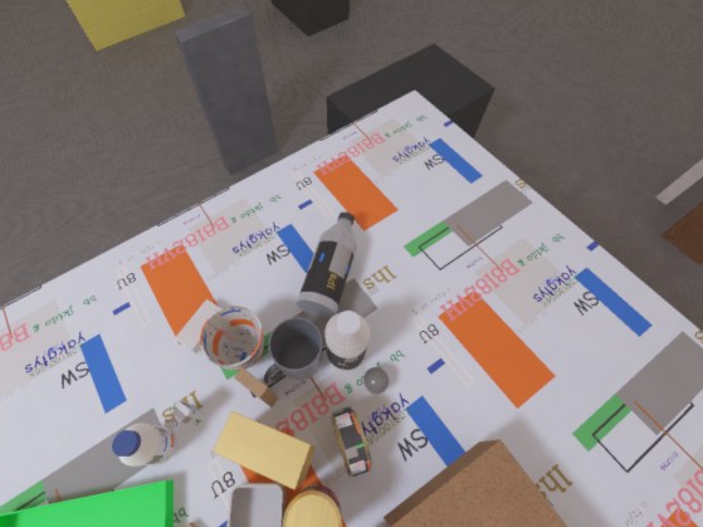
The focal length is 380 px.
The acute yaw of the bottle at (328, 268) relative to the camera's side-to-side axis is 75 degrees.
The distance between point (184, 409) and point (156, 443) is 5.1 centimeters.
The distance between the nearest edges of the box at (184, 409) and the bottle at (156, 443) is 2.6 centimeters.
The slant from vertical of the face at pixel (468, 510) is 90 degrees.
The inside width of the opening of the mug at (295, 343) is 7.3 centimeters.
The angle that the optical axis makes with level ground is 63 degrees.
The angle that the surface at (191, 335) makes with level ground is 1 degree.
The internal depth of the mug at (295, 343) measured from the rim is 8.1 centimeters.
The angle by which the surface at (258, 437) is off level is 0 degrees.
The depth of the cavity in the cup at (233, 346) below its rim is 8.9 centimeters.
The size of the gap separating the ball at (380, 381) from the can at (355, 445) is 3.9 centimeters.
